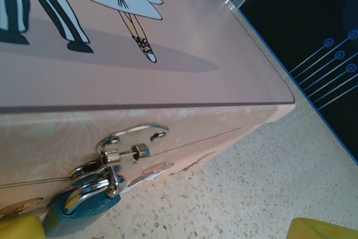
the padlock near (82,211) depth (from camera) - 92 millimetres
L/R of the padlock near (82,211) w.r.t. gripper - left
